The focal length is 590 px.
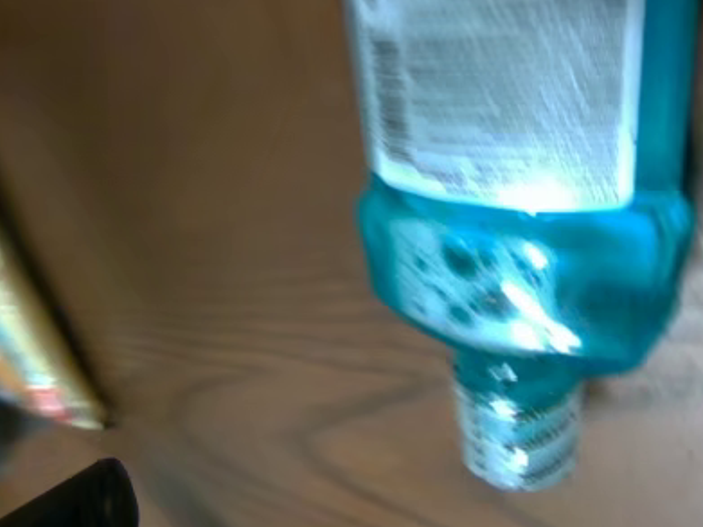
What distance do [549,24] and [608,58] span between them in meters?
0.011

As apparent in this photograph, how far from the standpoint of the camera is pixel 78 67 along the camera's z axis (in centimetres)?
26.4

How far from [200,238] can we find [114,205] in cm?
6.5

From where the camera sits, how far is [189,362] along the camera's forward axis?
0.311 meters

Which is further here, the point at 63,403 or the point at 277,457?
the point at 63,403

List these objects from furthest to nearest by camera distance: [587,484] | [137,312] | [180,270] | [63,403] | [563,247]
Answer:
[63,403] > [137,312] > [180,270] > [587,484] > [563,247]

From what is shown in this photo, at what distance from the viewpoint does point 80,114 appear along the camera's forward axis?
28.0 centimetres

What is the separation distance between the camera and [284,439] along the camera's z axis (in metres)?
0.280

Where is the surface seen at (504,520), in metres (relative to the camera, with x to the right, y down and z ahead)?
(0.055, 0.093, 0.202)

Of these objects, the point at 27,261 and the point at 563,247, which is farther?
the point at 27,261

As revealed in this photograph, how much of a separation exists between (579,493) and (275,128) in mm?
153

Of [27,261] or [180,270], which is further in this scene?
[27,261]

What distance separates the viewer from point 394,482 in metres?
0.237

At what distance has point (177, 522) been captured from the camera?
438 millimetres

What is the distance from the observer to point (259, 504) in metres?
0.331

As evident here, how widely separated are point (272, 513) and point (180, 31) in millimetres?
248

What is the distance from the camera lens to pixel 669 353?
0.451 ft

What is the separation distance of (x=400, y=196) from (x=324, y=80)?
0.068m

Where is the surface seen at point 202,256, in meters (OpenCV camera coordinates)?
(-0.064, -0.003, 0.261)

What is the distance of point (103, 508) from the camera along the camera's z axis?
0.089 metres

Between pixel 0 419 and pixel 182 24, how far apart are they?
0.411 metres

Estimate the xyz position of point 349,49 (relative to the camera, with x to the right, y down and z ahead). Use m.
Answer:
(0.000, -0.060, 0.166)

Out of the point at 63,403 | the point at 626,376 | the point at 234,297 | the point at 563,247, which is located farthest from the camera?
the point at 63,403
